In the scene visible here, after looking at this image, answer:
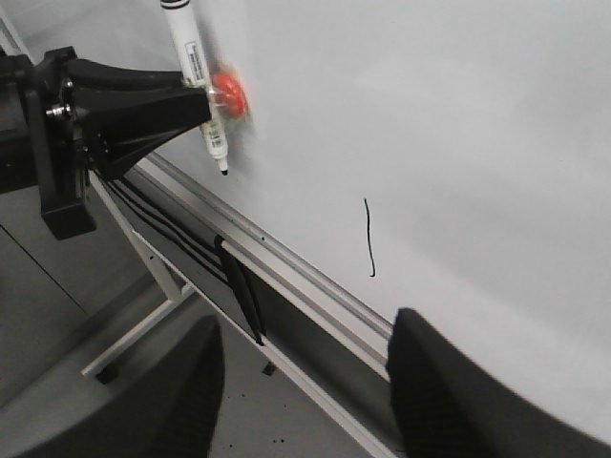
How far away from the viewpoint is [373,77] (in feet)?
0.673

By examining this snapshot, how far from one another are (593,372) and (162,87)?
0.892ft

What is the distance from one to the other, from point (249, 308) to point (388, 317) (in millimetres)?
387

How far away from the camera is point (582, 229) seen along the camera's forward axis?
0.178 metres

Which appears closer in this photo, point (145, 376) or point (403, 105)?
point (145, 376)

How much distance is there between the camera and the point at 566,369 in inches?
9.39

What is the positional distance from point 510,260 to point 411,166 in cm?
6.2

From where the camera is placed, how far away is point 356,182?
0.264 metres

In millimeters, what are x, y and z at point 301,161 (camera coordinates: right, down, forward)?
(-5, -36, 293)

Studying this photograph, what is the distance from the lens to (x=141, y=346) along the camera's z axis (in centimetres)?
131.8

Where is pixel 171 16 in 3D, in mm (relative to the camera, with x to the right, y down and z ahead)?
(-72, -105, 244)

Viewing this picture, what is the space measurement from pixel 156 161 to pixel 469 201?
39.5 centimetres

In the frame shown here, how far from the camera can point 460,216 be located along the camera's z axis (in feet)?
0.725

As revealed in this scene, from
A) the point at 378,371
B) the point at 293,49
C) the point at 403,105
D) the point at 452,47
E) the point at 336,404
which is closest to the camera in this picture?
the point at 452,47

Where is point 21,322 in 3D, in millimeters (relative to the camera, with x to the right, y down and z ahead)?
(-702, 253, 1150)

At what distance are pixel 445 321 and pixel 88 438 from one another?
0.258 meters

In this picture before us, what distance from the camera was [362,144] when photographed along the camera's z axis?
9.40 inches

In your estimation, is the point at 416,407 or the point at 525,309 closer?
the point at 416,407

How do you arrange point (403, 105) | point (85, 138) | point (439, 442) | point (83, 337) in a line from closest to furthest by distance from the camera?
point (439, 442) → point (403, 105) → point (85, 138) → point (83, 337)

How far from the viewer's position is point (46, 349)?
49.18 inches

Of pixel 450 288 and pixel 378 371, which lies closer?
pixel 450 288

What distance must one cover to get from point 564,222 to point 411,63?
0.086 metres

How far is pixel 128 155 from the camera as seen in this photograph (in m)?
0.272
